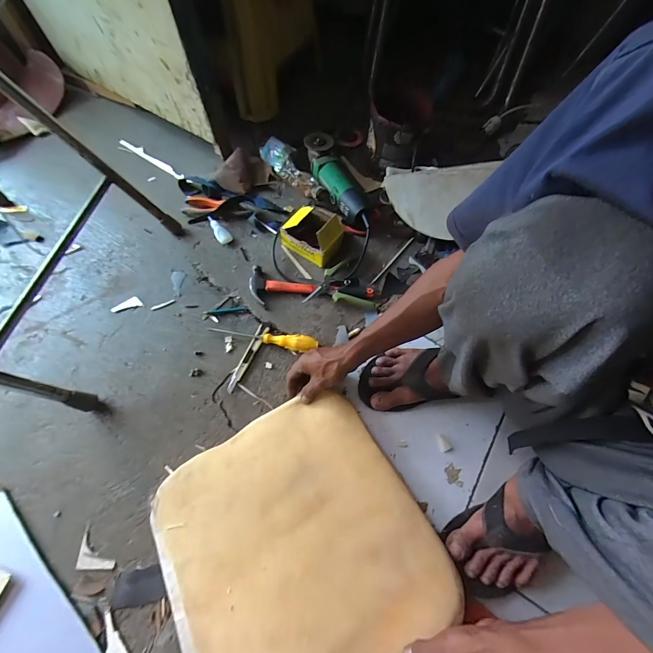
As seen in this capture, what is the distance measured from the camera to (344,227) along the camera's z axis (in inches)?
29.46

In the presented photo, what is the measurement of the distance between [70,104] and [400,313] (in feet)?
3.76

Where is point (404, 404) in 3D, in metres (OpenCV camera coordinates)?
(0.140, 0.140, 0.559)

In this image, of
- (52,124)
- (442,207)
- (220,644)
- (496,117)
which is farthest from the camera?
(496,117)

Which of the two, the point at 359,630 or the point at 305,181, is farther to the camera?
the point at 305,181

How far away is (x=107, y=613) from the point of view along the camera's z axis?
1.454ft

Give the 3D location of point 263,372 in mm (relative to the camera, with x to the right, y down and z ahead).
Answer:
(-121, 88, 599)

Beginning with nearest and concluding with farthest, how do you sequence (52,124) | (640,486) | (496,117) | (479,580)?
(640,486) < (479,580) < (52,124) < (496,117)

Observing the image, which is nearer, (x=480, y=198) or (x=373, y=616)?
(x=480, y=198)

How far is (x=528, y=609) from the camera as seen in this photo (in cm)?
44.9

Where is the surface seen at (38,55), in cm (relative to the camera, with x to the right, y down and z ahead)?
(-77.5, -72.8, 83.8)

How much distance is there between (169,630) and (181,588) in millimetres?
54

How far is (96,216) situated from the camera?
0.71 m

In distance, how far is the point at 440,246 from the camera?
27.06 inches

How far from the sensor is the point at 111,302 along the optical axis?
633 mm

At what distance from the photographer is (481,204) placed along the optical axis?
1.096 ft

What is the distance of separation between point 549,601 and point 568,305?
538 millimetres

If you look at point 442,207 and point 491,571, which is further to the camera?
point 442,207

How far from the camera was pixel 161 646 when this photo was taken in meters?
0.42

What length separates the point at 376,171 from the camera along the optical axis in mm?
823

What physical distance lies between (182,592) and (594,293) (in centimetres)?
57.9

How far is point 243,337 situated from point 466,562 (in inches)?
20.34
